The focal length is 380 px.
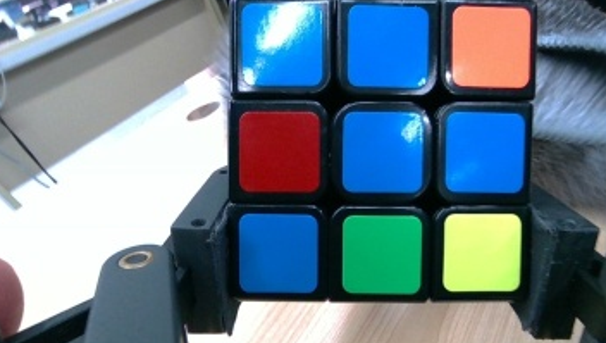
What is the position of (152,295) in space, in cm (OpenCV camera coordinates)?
(-2.5, 2.1, 6.4)

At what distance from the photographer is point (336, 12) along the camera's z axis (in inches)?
3.09

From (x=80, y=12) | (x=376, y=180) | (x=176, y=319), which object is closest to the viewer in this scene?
(x=176, y=319)

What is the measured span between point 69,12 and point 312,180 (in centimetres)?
190.7

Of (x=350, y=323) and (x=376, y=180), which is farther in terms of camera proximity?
(x=350, y=323)

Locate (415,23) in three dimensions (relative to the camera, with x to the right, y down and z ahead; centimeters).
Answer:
(2.3, -3.0, 7.6)

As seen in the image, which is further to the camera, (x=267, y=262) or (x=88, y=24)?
(x=88, y=24)

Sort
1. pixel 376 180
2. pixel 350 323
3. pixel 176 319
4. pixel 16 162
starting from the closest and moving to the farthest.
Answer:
pixel 176 319, pixel 376 180, pixel 350 323, pixel 16 162

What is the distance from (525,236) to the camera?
76 millimetres

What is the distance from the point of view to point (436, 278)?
0.258 feet

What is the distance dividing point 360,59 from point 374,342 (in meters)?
0.158

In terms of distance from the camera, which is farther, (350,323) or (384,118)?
(350,323)

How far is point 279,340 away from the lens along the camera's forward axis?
0.677 ft

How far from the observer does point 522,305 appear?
8.0 cm

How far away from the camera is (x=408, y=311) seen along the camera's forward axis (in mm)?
194

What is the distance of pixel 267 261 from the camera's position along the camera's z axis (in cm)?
8.1

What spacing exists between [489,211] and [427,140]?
0.065ft

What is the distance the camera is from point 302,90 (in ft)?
0.262

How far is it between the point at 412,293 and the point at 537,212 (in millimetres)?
32

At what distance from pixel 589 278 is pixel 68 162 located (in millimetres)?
1697

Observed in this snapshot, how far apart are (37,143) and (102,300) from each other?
1615 millimetres

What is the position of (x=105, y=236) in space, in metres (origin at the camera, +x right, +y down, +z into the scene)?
(-0.178, 0.060, 0.348)

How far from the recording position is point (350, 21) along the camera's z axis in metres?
0.077
